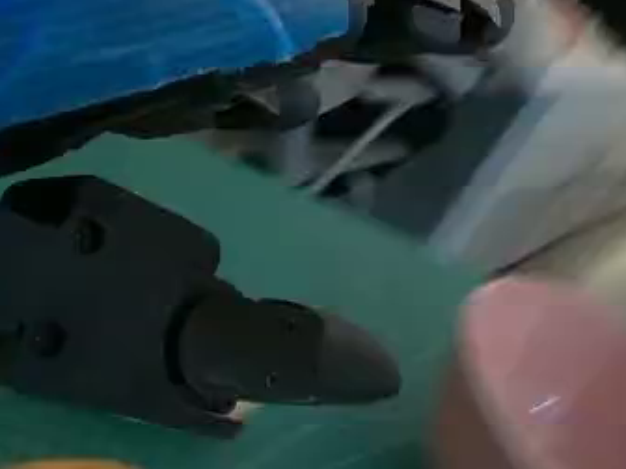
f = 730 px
Query: Looking at this photo, is the spot at pixel (356, 294) farther from the camera than the spot at pixel (435, 259)?
Result: No.
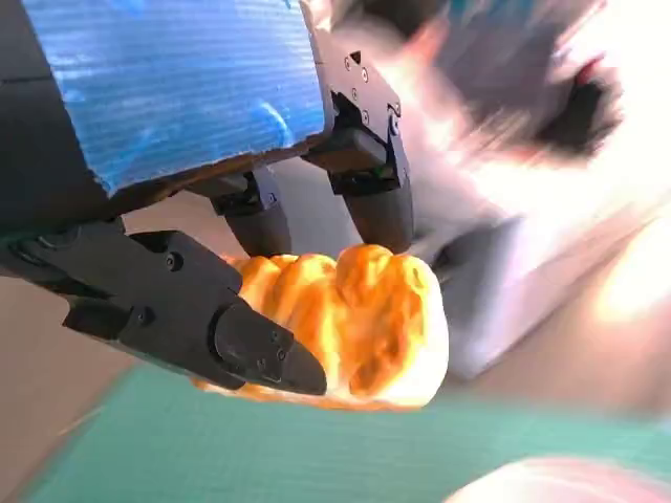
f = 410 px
Query: Looking at this photo, is the spot at pixel (92, 473) farther from the camera than the spot at pixel (614, 440)?
Result: No.
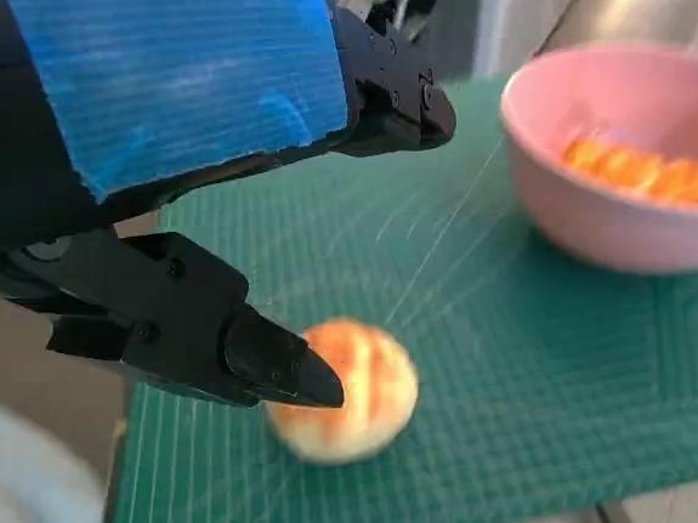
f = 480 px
Query: Looking at this photo, is the spot at pixel (378, 256) farther from the camera than the spot at pixel (658, 430)?
Result: Yes.
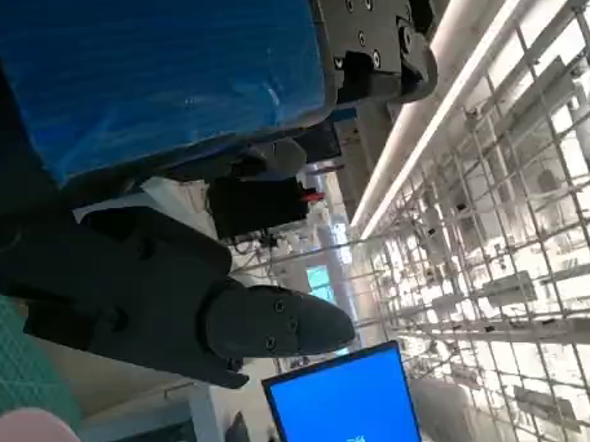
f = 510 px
Query: Looking at this photo, is the spot at pixel (395, 394) farther from the camera than the spot at pixel (393, 291)?
Result: No.
